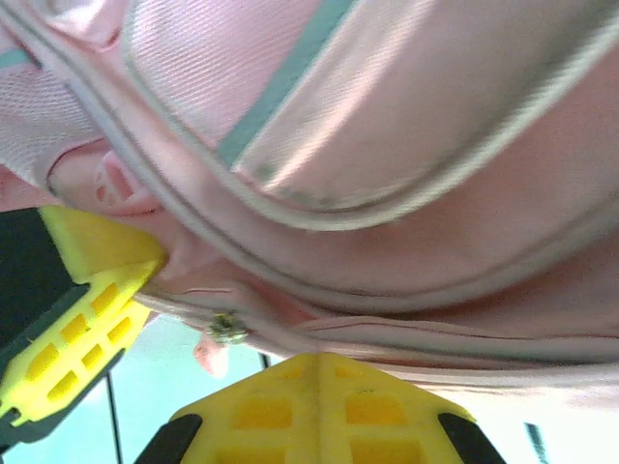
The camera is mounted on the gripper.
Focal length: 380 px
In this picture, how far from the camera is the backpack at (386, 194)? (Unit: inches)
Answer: 4.1 in
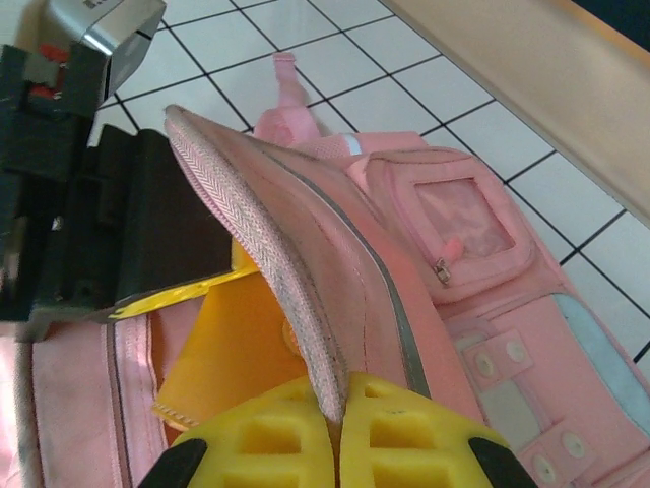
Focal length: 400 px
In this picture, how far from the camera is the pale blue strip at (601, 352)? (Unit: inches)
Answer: 12.2 in
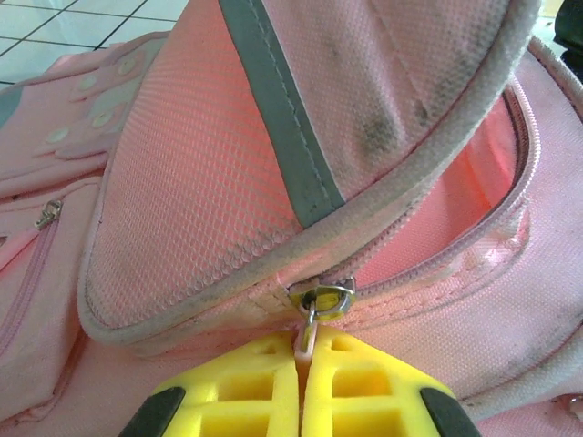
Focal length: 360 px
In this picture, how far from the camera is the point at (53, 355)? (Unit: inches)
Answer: 5.1 in
